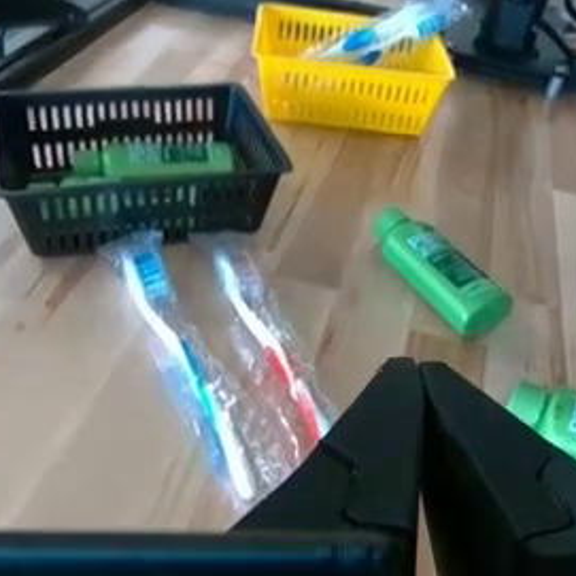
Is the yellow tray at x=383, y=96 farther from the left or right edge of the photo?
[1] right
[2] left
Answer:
2
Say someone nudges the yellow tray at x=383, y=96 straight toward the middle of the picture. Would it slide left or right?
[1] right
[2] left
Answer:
2
